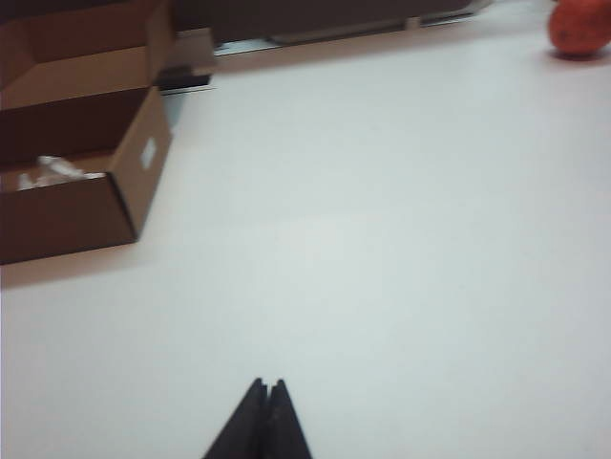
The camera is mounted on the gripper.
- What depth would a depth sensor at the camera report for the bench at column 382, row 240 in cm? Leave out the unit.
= 31.0
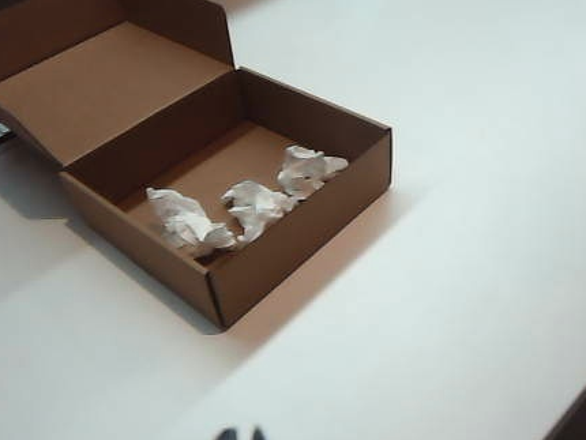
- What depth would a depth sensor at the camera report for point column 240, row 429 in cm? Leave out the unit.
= 39.4
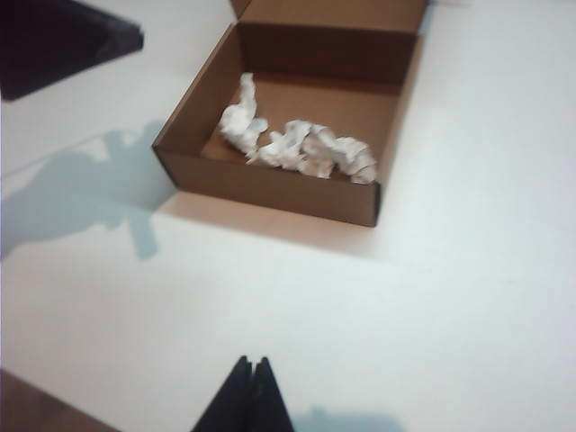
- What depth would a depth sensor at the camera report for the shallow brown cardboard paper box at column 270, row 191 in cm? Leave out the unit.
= 35.7
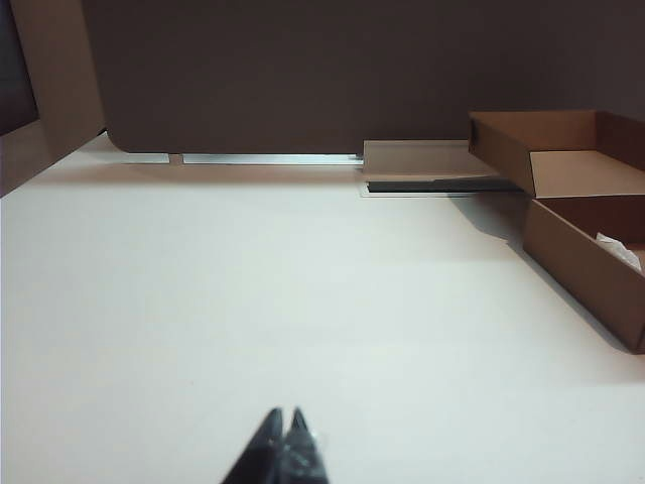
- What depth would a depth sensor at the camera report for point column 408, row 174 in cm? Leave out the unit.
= 75.8
